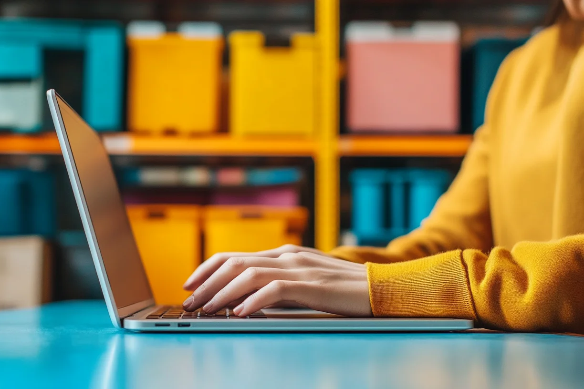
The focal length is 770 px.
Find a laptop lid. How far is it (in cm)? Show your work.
Pixel: (100, 212)
Edge pixels: (52, 89), (134, 312)
Span in pixels = √((134 − 52)² + (312 − 89)²) = 238 px
True span ≈ 16.3 cm
Depth = focal length × true span ÷ span in pixels = 770 × 16.3 ÷ 238 = 52.7 cm
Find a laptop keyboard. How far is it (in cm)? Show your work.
Pixel: (199, 314)
Edge pixels: (148, 315), (264, 315)
Span in pixels = 264 − 148 = 116 px
True span ≈ 8.0 cm
Depth = focal length × true span ÷ span in pixels = 770 × 8.0 ÷ 116 = 53.1 cm
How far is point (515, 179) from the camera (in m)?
0.70
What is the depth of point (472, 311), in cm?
49.5
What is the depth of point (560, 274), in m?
0.49
